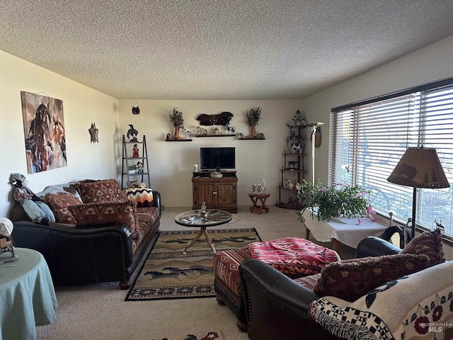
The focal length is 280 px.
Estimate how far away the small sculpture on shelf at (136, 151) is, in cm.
595.3
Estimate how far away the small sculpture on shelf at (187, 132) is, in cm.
617.6
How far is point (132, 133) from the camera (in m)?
5.887
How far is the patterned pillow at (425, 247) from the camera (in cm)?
161.5
